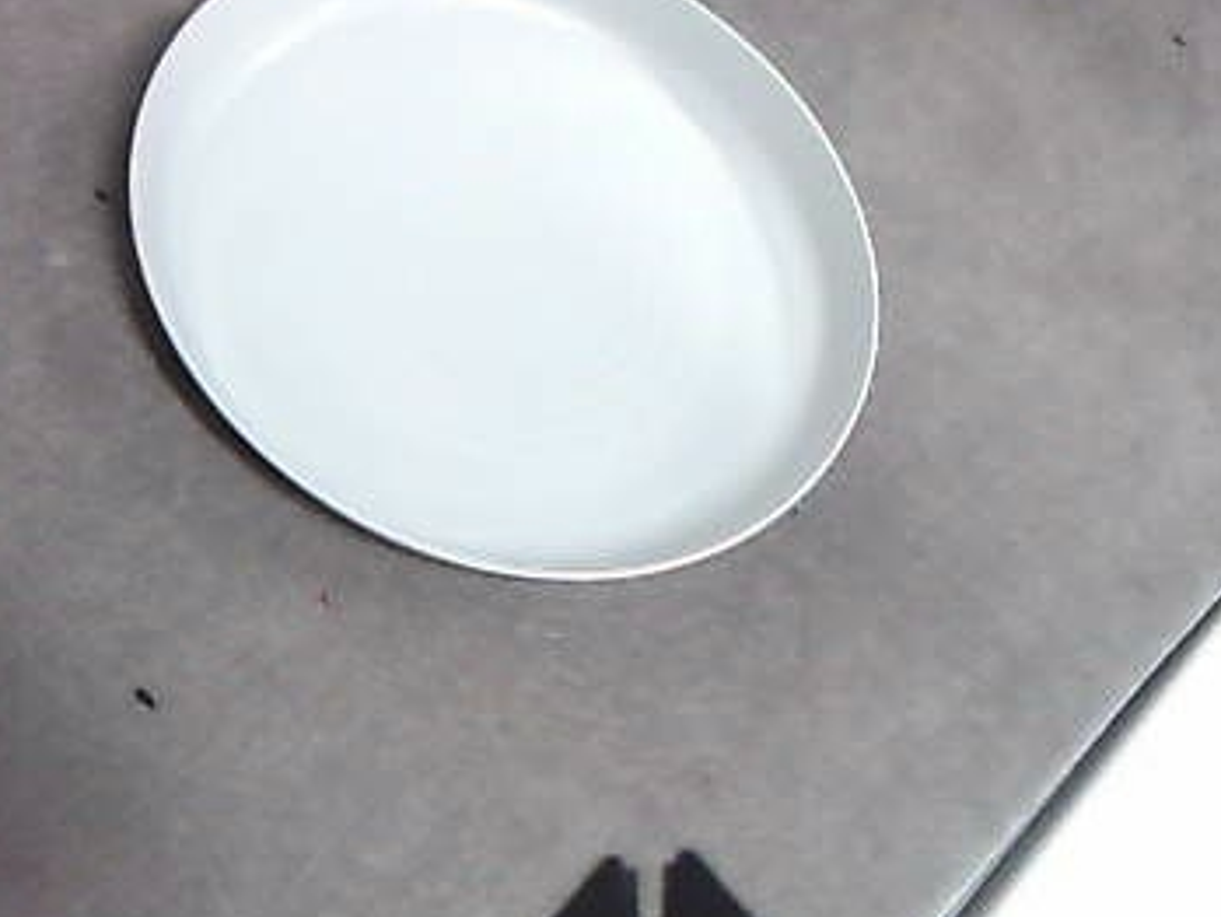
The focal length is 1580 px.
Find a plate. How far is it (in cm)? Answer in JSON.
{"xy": [505, 246], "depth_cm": 40.0}
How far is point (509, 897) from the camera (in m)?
0.338
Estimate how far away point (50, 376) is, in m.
0.350
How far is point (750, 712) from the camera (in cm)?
37.5
